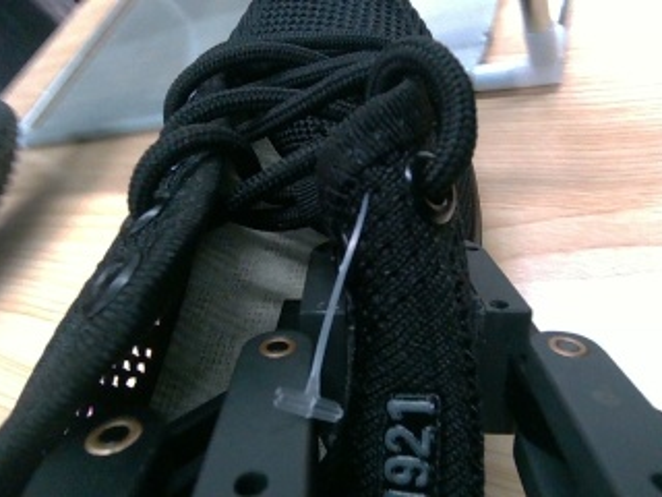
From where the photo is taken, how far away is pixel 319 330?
0.251ft

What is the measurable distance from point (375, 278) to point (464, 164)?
2.5 cm

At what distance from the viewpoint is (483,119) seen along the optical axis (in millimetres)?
192

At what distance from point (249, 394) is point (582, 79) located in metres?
0.184

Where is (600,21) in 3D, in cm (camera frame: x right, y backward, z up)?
(11.7, -18.7, 9.8)

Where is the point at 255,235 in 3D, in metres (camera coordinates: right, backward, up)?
(-0.019, -0.114, 0.003)

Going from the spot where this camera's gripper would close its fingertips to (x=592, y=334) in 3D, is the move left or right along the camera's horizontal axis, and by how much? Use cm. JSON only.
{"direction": "right", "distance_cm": 6.4}

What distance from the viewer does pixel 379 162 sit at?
0.250 feet

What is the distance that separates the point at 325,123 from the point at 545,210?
0.096m

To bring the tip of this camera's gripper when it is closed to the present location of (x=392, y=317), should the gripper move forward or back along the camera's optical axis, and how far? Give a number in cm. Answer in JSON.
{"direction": "back", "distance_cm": 3.8}

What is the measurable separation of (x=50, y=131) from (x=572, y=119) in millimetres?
437

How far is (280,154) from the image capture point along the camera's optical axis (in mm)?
109

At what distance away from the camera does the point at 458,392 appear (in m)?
0.072

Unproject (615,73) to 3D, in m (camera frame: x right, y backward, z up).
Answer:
(0.113, -0.171, 0.069)

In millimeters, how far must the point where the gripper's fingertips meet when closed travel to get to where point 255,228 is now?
35

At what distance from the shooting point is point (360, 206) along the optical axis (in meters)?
0.076

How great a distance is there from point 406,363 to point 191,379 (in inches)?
1.74

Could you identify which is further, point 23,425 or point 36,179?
point 36,179

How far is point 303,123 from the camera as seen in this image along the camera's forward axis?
10.5 centimetres

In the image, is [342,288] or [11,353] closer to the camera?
[342,288]

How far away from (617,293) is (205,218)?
0.122 meters

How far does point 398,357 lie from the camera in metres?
0.073

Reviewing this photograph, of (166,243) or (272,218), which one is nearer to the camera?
(166,243)

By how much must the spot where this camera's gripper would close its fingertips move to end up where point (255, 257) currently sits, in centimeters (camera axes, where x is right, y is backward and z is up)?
(-3.3, -0.1, 0.4)

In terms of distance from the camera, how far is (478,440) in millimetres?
72

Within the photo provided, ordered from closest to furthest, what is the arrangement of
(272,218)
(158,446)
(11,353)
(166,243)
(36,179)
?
(158,446) < (166,243) < (272,218) < (11,353) < (36,179)

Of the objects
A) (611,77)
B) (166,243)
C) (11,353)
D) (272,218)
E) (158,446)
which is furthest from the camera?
(11,353)
